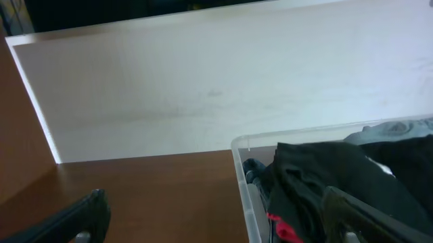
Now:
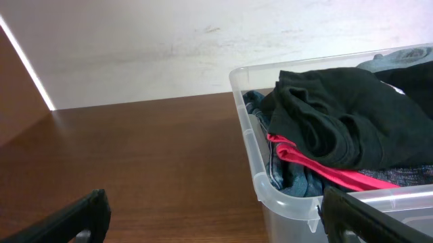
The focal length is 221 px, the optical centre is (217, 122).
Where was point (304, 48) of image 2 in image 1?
[300, 110]
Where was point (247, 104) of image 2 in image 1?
[247, 172]
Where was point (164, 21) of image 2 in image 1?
[172, 86]
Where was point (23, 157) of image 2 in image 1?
[23, 216]
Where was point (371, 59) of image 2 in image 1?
[361, 130]
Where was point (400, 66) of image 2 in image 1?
[387, 139]
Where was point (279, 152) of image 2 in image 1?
[278, 232]
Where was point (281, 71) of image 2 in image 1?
[279, 144]
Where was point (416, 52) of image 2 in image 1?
[400, 127]
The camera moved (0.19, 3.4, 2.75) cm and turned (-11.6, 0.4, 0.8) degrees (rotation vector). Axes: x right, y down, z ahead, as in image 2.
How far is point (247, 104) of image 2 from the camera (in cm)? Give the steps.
Match in image 1: (247, 172)
Lens distortion: small
With the camera's turn undone = (247, 172) rotated by (11.6, -0.4, -0.8) degrees = (245, 126)
Disparity in y = 126 - 104 = 22 px
Pixels from centre = 126 - 122 = 4 px
Depth = (focal length * move down - pixels from centre * move ahead) / disparity = (221 * 3.4 - 4 * 2.75) / 22 = (751.4 - 11) / 22 = 740.4 / 22 = 33.7 cm
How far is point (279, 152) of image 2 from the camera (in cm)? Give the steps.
Match in image 1: (278, 232)
Lens distortion: small
With the camera's turn undone = (278, 232) rotated by (11.6, -0.4, -0.8) degrees = (273, 180)
Disparity in y = 180 - 152 = 28 px
Pixels from centre = 180 - 122 = 58 px
Depth = (focal length * move down - pixels from centre * move ahead) / disparity = (221 * 3.4 - 58 * 2.75) / 28 = (751.4 - 159.5) / 28 = 591.9 / 28 = 21.1 cm
